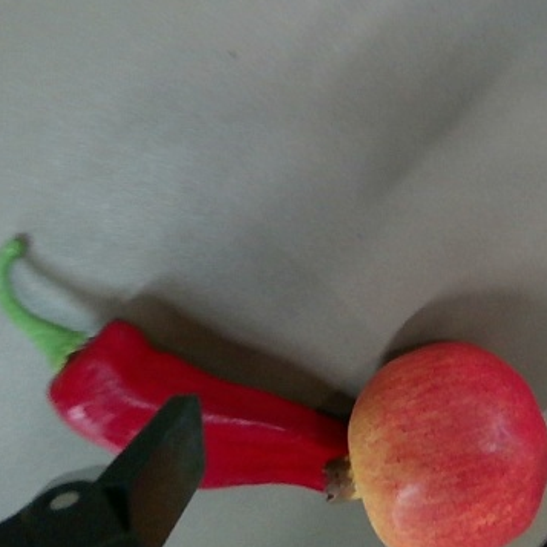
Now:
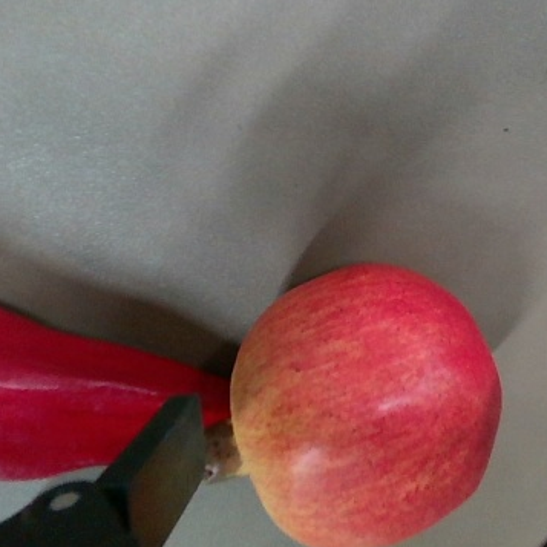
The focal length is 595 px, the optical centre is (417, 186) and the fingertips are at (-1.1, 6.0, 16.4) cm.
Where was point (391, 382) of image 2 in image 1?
[471, 445]
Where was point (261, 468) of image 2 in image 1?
[374, 499]
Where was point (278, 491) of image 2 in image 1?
[386, 516]
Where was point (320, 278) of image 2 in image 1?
[417, 353]
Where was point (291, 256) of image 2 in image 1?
[393, 329]
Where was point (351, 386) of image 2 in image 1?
[442, 446]
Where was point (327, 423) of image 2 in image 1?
[425, 472]
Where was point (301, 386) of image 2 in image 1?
[406, 443]
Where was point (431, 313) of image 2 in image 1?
[501, 392]
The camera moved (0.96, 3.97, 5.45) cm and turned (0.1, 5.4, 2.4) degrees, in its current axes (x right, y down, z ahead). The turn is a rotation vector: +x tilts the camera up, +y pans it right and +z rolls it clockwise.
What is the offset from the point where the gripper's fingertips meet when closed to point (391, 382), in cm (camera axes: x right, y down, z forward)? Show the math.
Match in image 1: (471, 445)
Lens distortion: small
Without the rotation = (471, 445) rotated by (-0.1, -5.4, -2.4) degrees = (426, 444)
Disparity in y = 444 − 382 = 62 px
Pixels from centre = 444 − 186 = 258 px
Depth = (focal length × move down − pixels from centre × move ahead) ÷ disparity = (595 × 3.97 − 258 × 5.45) ÷ 62 = (2362.15 − 1406.1) ÷ 62 = 956.05 ÷ 62 = 15.4 cm
Right of the camera = (x − centre x) × depth ÷ focal length = (391 − 417) × 15.4 ÷ 595 = -0.7 cm
Down from the camera = (y − centre y) × depth ÷ focal length = (382 − 186) × 15.4 ÷ 595 = 5.1 cm
Offset = (right, down, depth) − fingertips = (-0.7, 5.1, 15.4) − (-1.1, 6.0, 16.4) = (0.4, -0.9, -1.0) cm
Between the fingers? maybe
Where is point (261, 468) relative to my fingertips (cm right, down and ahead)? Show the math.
Match in image 1: (374, 499)
Lens distortion: small
Without the rotation = (374, 499) rotated by (-0.1, -5.4, -2.4) degrees = (330, 506)
Disparity in x = 330 − 261 = 69 px
Pixels from centre = 330 − 417 = -87 px
Depth = (focal length × move right − pixels from centre × move ahead) ÷ disparity = (595 × 0.96 − (-87) × 5.45) ÷ 69 = (571.2 − (-474.15)) ÷ 69 = 1045.35 ÷ 69 = 15.1 cm
Right of the camera = (x − centre x) × depth ÷ focal length = (261 − 417) × 15.1 ÷ 595 = -4.0 cm
Down from the camera = (y − centre y) × depth ÷ focal length = (468 − 186) × 15.1 ÷ 595 = 7.2 cm
Offset = (right, down, depth) − fingertips = (-4.0, 7.2, 15.1) − (-1.1, 6.0, 16.4) = (-2.9, 1.2, -1.3) cm
Between the fingers? maybe
